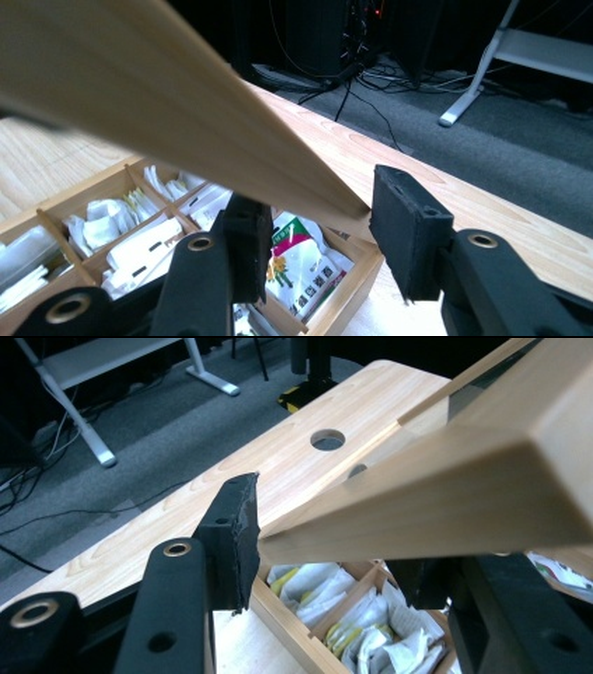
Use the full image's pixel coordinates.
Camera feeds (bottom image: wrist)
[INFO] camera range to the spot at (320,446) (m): 0.44
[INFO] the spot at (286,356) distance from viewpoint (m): 2.06
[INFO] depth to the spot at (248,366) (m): 2.01
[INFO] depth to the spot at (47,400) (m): 1.60
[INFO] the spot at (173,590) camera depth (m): 0.06
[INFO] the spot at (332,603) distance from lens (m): 0.22
